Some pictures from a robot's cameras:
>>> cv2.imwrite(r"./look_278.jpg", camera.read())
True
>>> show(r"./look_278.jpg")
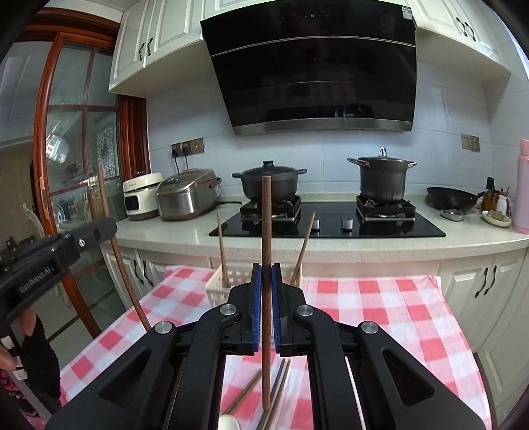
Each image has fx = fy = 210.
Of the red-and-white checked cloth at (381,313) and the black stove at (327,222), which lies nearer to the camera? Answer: The red-and-white checked cloth.
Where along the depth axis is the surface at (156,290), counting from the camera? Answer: 0.533m.
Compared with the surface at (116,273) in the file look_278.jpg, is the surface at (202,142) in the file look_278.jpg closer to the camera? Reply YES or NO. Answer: NO.
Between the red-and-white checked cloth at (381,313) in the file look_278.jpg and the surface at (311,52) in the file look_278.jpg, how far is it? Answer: 0.925m.
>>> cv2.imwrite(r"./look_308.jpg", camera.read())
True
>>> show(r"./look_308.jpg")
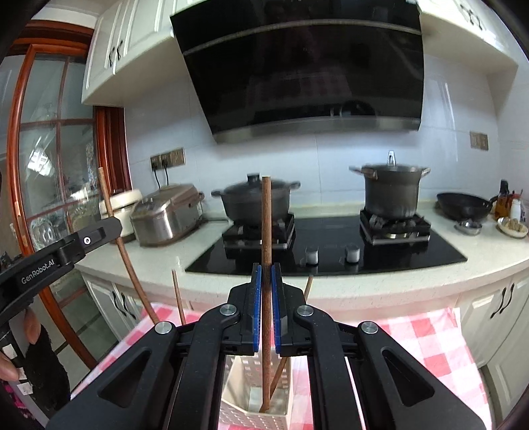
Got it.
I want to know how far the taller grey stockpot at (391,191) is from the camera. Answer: 0.511m.
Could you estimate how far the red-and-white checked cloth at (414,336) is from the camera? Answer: 0.294m.
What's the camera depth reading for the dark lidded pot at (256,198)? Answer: 0.599m.
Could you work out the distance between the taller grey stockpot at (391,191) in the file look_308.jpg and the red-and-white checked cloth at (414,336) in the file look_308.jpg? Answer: 0.397m.
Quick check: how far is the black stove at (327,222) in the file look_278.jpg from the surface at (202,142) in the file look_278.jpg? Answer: 0.888m.
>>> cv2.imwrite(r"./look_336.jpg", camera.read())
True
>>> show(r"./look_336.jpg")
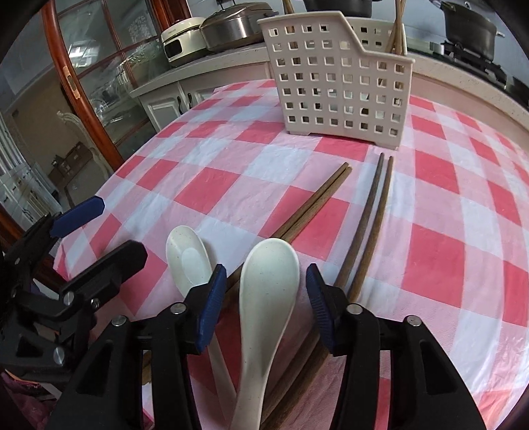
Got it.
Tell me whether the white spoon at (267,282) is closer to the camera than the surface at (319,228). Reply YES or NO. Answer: YES.
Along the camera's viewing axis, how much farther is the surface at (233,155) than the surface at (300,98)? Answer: 0.044m.
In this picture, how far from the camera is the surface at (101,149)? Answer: 0.812m.
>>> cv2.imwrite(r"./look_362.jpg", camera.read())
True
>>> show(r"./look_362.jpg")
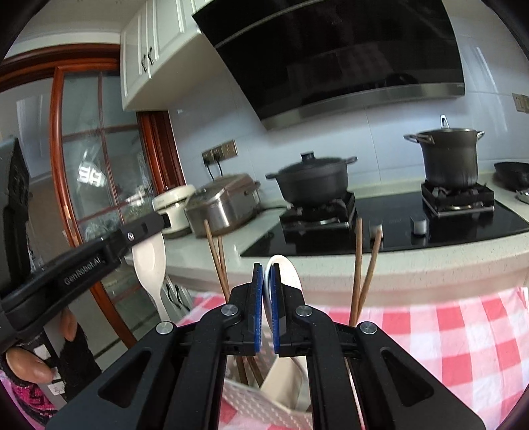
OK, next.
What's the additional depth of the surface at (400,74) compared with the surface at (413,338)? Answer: 0.256m.
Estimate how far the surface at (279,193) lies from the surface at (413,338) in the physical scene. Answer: 0.884m.
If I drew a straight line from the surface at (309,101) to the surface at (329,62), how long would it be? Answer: 0.187m.
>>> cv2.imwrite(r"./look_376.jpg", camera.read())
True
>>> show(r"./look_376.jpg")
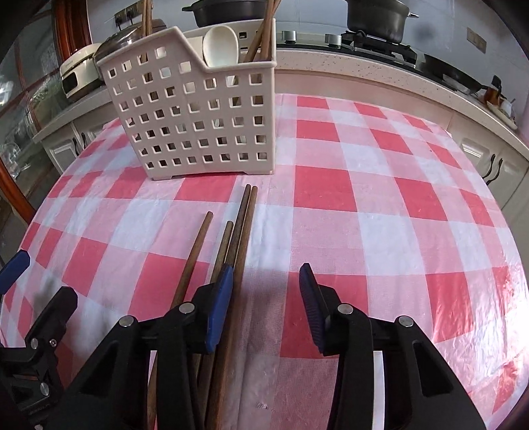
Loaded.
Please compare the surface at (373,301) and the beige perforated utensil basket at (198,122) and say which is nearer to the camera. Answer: The surface at (373,301).
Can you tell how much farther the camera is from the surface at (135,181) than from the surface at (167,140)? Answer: 0.047m.
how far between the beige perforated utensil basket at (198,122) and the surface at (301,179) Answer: 0.108m.
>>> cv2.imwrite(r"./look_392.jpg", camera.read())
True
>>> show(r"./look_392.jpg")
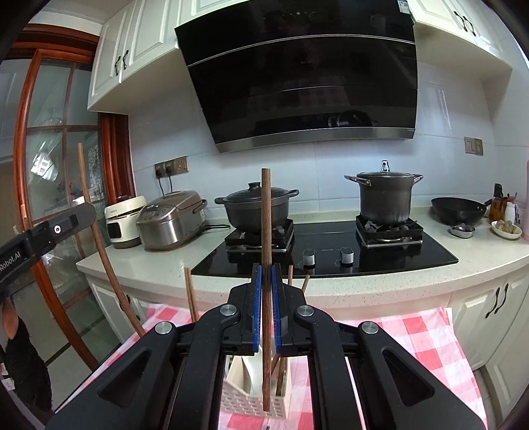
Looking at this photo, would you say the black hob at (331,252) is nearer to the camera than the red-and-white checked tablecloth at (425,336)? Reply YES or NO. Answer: NO.
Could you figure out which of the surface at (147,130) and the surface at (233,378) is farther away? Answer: The surface at (147,130).
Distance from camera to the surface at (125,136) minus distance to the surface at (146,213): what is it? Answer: 0.339m.
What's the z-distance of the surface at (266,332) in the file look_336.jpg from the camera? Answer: 0.105m.
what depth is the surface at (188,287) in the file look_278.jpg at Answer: 0.552m.
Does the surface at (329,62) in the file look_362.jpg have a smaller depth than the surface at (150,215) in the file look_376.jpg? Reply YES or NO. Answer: NO.
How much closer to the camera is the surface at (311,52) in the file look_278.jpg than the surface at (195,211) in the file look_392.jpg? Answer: 0.265m.
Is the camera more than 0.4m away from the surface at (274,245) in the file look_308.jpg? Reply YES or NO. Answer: YES.
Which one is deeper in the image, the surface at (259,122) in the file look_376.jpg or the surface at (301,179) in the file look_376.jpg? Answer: The surface at (301,179) in the file look_376.jpg.
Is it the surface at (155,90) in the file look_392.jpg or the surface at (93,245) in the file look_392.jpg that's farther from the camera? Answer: The surface at (93,245) in the file look_392.jpg.
